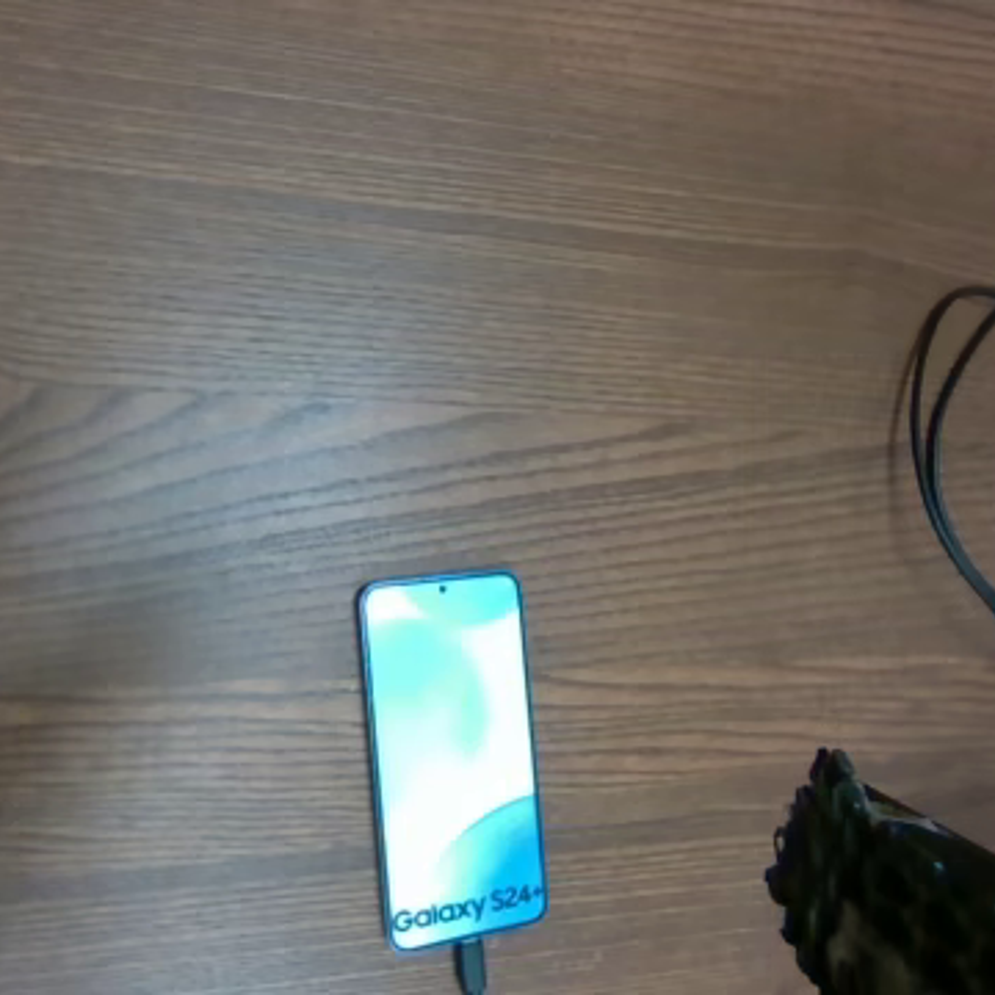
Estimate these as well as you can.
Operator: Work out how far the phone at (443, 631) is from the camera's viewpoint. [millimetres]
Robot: 395 mm
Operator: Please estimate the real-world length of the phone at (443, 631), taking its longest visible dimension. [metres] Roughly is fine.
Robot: 0.16 m
